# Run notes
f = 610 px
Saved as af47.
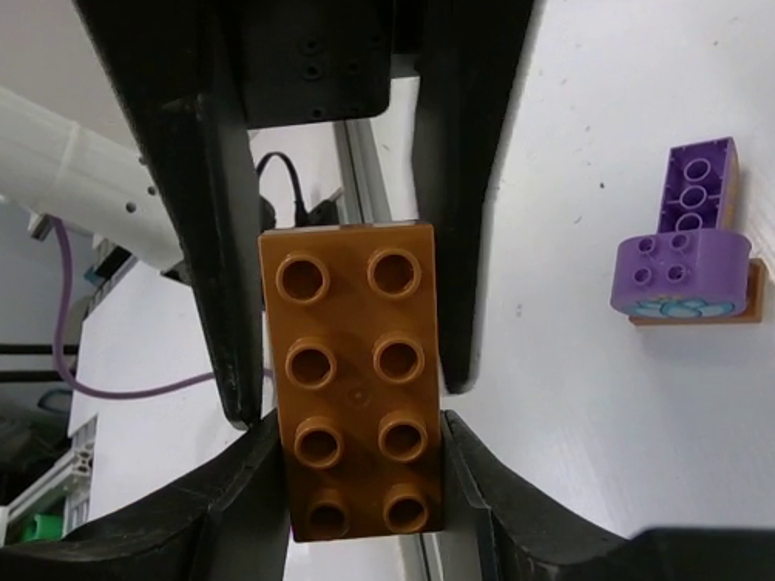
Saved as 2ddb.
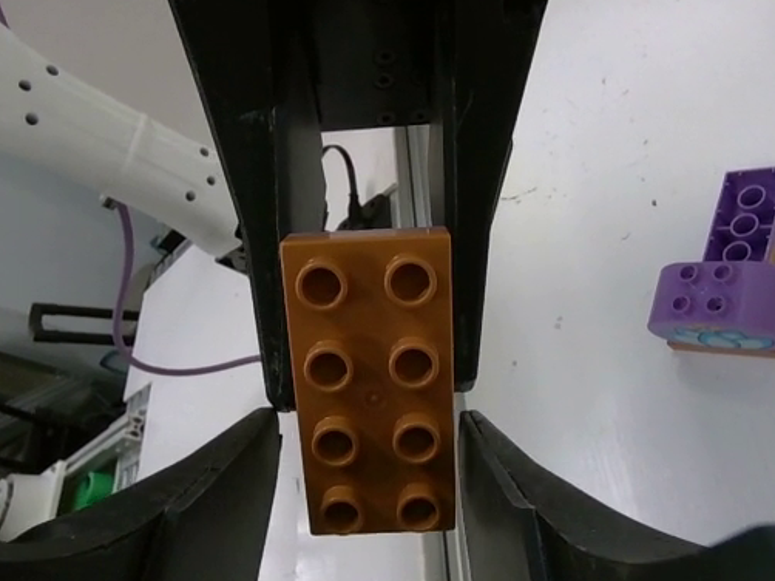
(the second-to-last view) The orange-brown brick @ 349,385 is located 3 centimeters from the end effector's fingertips.
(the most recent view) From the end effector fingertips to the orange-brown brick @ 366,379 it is 3 centimeters.
